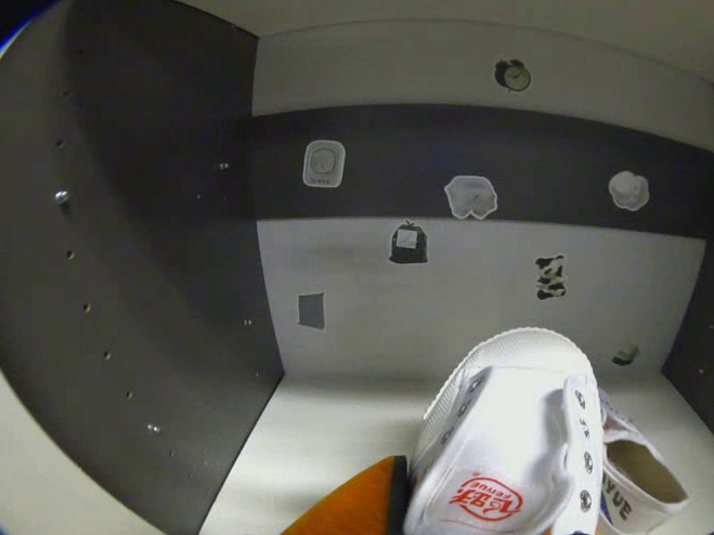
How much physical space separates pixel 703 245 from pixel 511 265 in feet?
0.804

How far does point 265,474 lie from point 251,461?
23 millimetres

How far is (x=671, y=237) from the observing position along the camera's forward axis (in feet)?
0.819

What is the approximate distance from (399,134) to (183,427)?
0.314 meters

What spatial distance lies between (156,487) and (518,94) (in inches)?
17.29

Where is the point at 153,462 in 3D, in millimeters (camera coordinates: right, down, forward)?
(-137, 133, 158)

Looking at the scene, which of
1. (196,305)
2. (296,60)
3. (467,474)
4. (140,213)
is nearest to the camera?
(467,474)

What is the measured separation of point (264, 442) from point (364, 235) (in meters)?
0.244

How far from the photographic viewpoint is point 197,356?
23.3 cm

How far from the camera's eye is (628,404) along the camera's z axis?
0.268 metres

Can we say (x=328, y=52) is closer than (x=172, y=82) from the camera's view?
No

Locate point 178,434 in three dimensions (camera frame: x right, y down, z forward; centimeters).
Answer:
(-13.1, 12.6, 19.2)

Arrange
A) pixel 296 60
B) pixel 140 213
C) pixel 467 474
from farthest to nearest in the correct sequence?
pixel 296 60
pixel 140 213
pixel 467 474

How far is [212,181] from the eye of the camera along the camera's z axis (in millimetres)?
253

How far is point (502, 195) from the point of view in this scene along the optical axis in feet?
0.926

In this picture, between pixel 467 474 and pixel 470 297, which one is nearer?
pixel 467 474

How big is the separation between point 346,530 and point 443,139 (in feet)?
1.001

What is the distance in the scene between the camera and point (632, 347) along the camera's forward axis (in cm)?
30.0

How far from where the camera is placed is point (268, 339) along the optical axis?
361 millimetres

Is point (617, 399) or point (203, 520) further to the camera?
point (617, 399)

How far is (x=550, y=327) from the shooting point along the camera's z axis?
12.43 inches

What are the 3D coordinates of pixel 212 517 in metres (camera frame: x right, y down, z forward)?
(-0.129, 0.219, 0.190)

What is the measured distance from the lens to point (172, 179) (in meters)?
0.203
